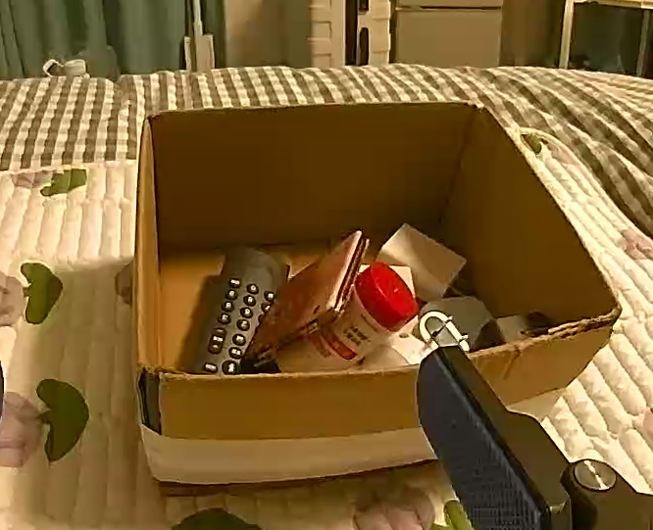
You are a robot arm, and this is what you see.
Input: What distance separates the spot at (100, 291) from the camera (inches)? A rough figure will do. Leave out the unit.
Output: 14
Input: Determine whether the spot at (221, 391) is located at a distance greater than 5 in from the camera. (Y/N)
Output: Y
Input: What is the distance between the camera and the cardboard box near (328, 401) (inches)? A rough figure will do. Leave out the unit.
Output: 9
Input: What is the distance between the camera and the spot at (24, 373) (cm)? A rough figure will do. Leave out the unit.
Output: 30
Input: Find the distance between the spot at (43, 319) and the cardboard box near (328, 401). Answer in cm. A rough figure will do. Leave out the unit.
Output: 20
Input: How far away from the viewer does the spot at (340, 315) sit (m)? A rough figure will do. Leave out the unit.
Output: 0.30
